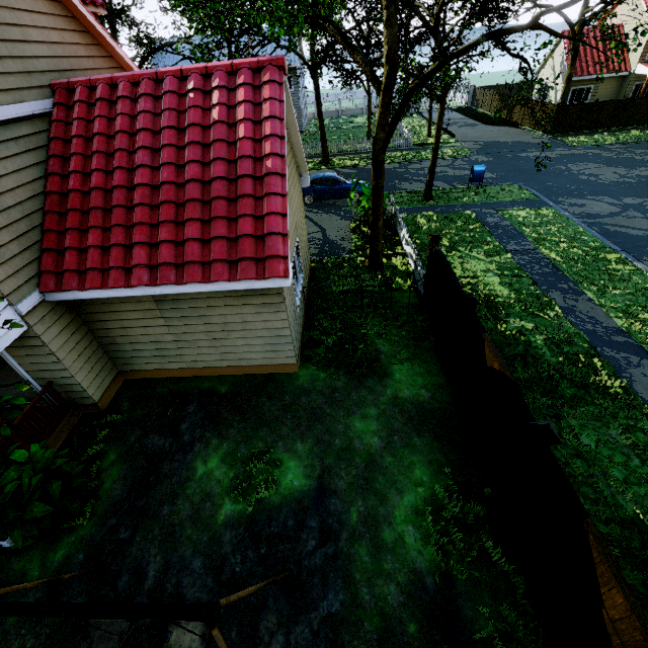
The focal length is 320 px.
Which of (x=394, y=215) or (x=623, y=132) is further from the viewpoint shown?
(x=623, y=132)

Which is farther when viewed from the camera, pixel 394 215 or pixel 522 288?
pixel 394 215

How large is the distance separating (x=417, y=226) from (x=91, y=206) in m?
12.5

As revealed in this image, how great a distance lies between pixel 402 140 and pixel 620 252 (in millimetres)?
20897

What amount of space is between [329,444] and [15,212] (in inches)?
311

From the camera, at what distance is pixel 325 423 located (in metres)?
7.51

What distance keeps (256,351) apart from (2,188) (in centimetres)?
590

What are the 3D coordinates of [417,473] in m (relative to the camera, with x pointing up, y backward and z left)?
(-2.94, -6.38, -1.84)

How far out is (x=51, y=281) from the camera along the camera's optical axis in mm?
6676

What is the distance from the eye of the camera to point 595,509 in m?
5.72

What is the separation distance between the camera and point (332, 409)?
7781 millimetres

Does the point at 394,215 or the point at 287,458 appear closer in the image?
the point at 287,458

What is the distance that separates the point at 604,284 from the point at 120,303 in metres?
14.6

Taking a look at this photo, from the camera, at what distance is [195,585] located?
537 centimetres

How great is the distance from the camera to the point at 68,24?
7859mm

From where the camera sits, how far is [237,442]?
7355 mm

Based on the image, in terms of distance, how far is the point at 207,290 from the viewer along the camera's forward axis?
21.8ft

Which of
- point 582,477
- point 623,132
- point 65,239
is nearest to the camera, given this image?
point 582,477

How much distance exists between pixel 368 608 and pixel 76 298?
7874 millimetres

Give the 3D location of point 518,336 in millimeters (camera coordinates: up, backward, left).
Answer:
(-359, -9180, -5522)

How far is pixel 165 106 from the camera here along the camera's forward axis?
695cm

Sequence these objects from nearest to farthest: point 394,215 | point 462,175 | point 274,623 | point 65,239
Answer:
point 274,623
point 65,239
point 394,215
point 462,175

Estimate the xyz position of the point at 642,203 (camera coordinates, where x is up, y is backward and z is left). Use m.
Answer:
(5.93, -15.87, -15.59)
